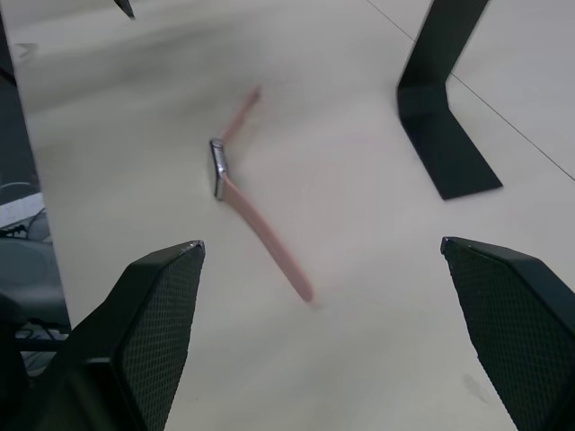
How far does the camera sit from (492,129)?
31.7 centimetres

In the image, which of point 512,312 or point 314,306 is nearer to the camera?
point 512,312

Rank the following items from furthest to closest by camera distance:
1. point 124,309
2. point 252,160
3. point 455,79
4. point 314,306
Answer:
point 455,79 > point 252,160 > point 314,306 > point 124,309

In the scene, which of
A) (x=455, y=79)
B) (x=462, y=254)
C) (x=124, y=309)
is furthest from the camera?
(x=455, y=79)

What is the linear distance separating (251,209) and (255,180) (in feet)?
0.085

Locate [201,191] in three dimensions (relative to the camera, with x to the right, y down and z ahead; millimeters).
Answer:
(-63, -18, 264)

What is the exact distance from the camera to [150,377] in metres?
0.065

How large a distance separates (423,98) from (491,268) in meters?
0.285

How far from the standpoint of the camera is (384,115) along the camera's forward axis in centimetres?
32.0

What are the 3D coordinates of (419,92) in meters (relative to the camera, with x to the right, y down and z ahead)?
(0.124, -0.114, 0.321)

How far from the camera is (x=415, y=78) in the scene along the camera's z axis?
311 mm

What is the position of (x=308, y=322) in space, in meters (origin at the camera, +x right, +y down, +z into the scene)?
(0.014, 0.065, 0.215)

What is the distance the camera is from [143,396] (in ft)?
0.202

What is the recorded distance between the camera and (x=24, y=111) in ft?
1.015

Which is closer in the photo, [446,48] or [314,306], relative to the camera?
[314,306]

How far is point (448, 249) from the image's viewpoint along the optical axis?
9.9cm

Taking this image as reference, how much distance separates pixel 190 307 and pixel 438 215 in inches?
8.85

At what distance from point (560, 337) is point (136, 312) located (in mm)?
73

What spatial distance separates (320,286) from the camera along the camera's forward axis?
22.7 centimetres

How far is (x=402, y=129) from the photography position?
31.2 cm

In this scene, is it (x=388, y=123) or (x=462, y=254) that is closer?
(x=462, y=254)

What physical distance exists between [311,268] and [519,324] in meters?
0.170

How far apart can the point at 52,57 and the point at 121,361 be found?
41.0cm
